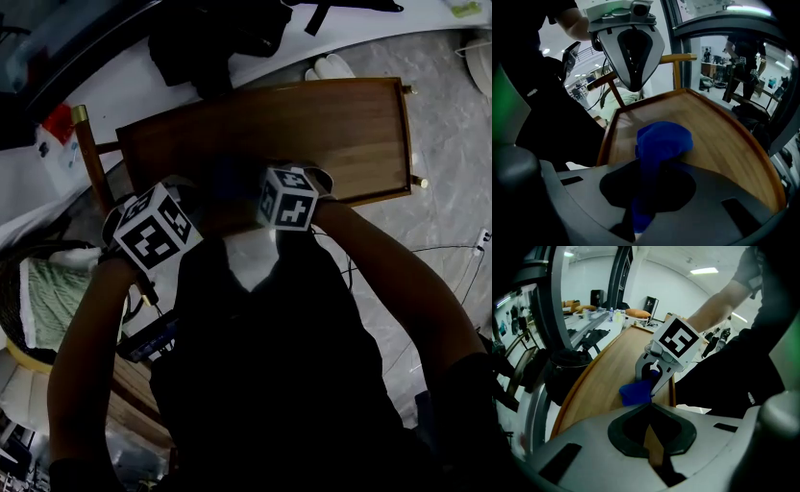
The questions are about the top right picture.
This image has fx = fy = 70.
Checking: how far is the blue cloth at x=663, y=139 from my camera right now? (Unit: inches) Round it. Roughly 4 in from the viewpoint.
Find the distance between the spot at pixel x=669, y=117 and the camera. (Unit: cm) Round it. Its depth is about 18 cm.
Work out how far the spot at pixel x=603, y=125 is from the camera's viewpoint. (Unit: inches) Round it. Maybe 49 in.
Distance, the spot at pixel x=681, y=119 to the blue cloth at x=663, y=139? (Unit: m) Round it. Roughly 0.09 m.
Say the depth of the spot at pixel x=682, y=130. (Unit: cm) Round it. Roughly 11 cm from the viewpoint.
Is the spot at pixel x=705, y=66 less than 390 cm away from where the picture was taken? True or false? True.
